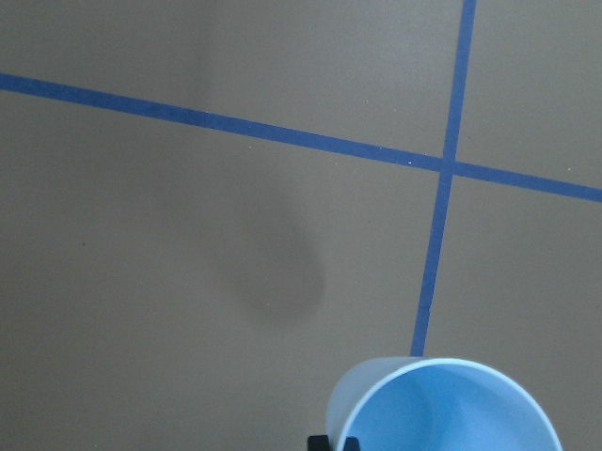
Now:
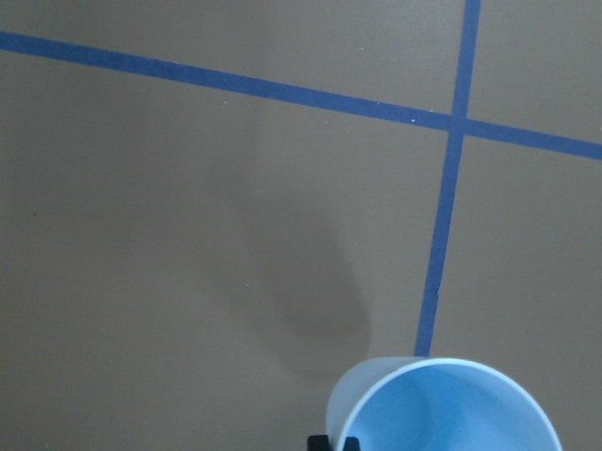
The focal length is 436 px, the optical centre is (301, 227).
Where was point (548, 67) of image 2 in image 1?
[525, 116]
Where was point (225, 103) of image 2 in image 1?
[249, 147]
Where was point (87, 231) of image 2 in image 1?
[128, 259]
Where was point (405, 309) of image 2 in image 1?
[402, 324]
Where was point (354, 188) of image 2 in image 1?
[359, 220]
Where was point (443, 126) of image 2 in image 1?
[435, 167]
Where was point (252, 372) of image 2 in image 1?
[270, 380]
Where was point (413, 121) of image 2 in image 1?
[410, 163]
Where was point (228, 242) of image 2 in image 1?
[250, 268]
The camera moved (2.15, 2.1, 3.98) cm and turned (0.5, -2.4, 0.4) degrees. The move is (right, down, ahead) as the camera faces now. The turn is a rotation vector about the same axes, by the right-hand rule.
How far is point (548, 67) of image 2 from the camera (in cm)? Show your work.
Same point in image 1: (525, 116)
Lens distortion: small
Without the rotation = (525, 116) rotated by (-0.5, 2.4, -0.4) degrees = (547, 116)
Shift in y = 116 − 67 = 49 px
Pixels from centre = 116 − 227 = -111 px
Depth = (focal length × move down − pixels from centre × move ahead) ÷ shift = (436 × 2.1 − (-111) × 3.98) ÷ 49 = (915.6 − (-441.78)) ÷ 49 = 1357.38 ÷ 49 = 27.7 cm
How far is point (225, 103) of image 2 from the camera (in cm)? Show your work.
Same point in image 1: (249, 147)
Lens distortion: small
Without the rotation = (249, 147) rotated by (-0.5, 2.4, -0.4) degrees = (267, 152)
Shift in y = 152 − 103 = 49 px
Pixels from centre = 152 − 227 = -75 px
Depth = (focal length × move down − pixels from centre × move ahead) ÷ shift = (436 × 2.1 − (-75) × 3.98) ÷ 49 = (915.6 − (-298.5)) ÷ 49 = 1214.1 ÷ 49 = 24.8 cm
